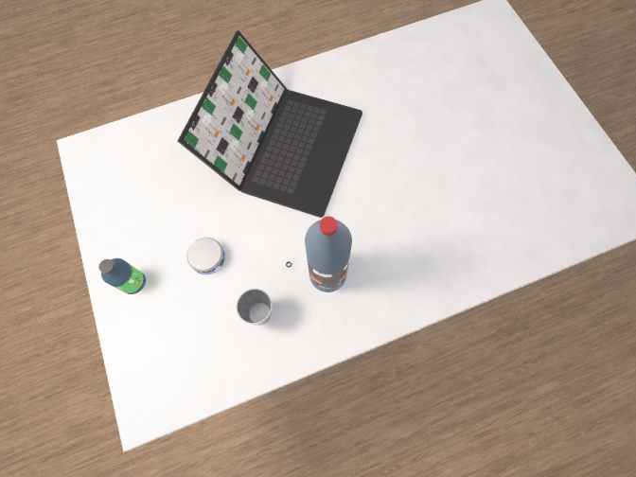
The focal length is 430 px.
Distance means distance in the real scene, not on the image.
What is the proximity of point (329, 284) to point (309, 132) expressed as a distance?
0.435m

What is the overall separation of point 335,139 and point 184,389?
703 mm

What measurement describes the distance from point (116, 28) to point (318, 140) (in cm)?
171.6

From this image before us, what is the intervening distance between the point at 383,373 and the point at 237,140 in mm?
1026

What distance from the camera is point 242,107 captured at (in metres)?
1.072

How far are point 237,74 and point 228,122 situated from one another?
12.2cm

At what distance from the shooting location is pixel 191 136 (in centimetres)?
96.4

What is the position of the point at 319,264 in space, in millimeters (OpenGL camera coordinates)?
(2, -48, -804)

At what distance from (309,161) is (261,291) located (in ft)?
1.240

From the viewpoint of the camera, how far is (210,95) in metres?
0.996

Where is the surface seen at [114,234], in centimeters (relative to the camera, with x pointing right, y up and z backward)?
(-50.1, 1.1, -106.2)

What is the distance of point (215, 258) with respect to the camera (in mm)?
998

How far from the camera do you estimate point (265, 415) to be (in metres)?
1.569

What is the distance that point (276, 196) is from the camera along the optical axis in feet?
3.533

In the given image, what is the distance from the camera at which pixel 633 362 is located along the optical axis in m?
1.611

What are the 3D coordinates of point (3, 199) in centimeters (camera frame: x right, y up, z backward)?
(-138.4, 17.3, -189.2)

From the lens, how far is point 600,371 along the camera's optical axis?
1.601 m

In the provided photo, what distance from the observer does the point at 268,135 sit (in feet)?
3.735
